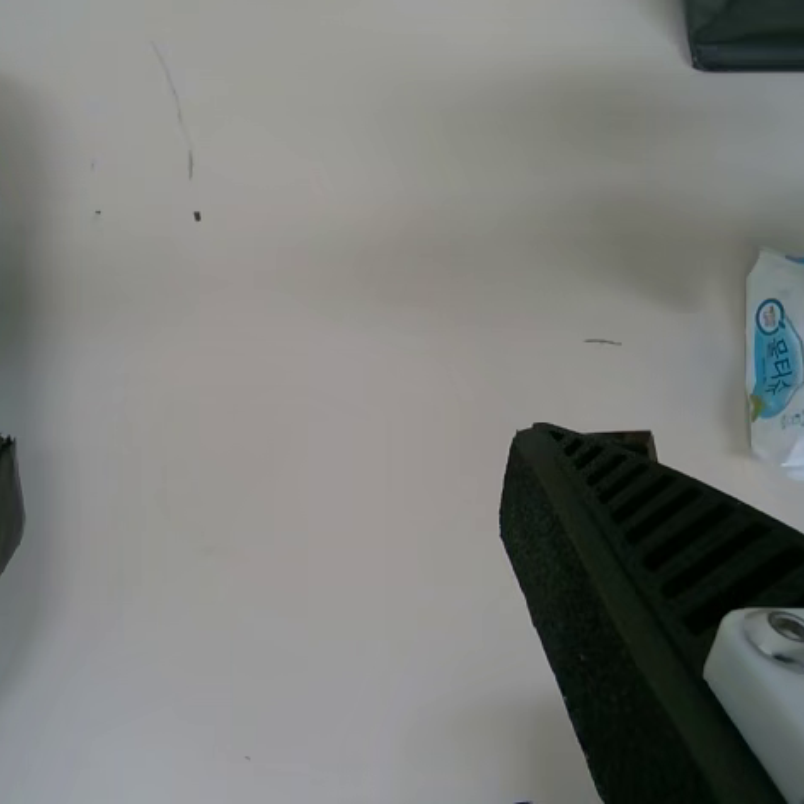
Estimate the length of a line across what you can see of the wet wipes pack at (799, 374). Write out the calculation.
True span ≈ 12.9 cm
Opposite edges: (799, 259), (799, 477)
Apparent span = 477 - 259 = 218 px
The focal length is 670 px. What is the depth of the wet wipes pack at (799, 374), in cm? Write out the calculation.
Distance from the camera = focal length * true span / apparent span = 670 * 12.9 / 218 = 39.6 cm
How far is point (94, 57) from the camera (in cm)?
42.3
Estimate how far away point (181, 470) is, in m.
0.36
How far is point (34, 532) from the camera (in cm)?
34.9
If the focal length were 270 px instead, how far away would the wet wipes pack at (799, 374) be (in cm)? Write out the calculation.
Distance from the camera = focal length * true span / apparent span = 270 * 12.9 / 218 = 16.0 cm
